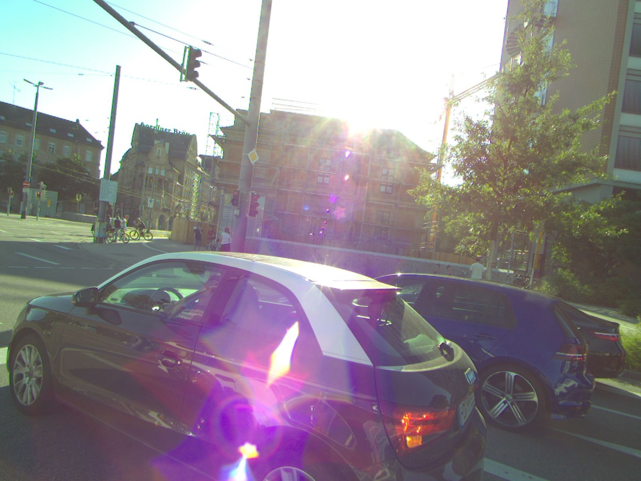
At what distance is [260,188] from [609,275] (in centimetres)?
2755

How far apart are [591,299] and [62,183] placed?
263 ft

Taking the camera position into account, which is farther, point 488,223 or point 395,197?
point 395,197

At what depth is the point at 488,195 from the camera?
9001 millimetres

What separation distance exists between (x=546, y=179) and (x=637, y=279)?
23909mm

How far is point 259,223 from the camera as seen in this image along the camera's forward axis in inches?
1144

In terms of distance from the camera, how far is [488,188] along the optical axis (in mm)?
10265

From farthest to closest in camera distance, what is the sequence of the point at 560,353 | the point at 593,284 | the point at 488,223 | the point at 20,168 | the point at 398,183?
the point at 20,168
the point at 398,183
the point at 593,284
the point at 488,223
the point at 560,353

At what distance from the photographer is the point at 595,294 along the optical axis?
2219 cm

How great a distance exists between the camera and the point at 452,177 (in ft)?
32.4

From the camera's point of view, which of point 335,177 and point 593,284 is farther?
point 335,177

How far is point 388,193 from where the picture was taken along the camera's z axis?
3857 cm

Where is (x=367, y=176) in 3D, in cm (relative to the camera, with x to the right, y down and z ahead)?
(451, -594, 3838)

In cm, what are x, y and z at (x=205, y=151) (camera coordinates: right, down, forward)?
(-1065, -789, 3658)

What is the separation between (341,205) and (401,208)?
5851 mm

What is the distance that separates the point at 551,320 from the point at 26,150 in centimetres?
9469

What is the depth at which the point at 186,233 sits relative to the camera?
113 feet

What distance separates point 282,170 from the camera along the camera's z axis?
124 ft

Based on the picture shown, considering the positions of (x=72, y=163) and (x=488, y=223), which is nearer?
(x=488, y=223)

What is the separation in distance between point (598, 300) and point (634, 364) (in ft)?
55.5

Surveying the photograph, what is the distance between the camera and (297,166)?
37.5m

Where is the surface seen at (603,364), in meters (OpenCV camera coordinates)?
(4.21, 1.77, 5.90)

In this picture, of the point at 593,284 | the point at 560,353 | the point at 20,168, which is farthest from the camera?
the point at 20,168
